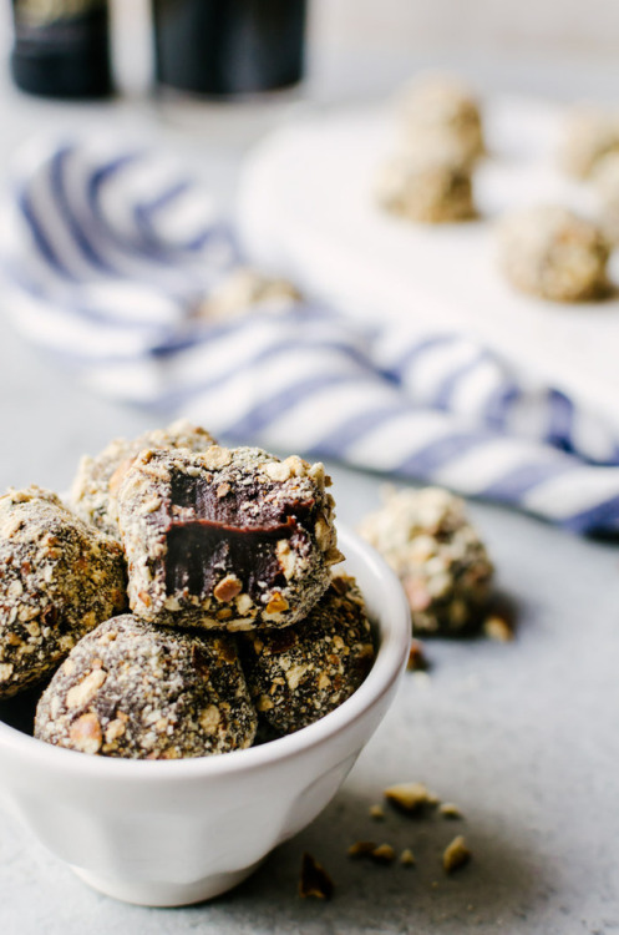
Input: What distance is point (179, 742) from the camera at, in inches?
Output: 9.1
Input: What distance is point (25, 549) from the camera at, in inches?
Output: 9.4
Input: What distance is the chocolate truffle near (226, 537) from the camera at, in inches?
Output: 9.2
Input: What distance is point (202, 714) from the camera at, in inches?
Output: 9.2
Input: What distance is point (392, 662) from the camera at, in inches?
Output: 9.6
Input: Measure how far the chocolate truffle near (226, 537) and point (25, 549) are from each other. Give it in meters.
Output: 0.033
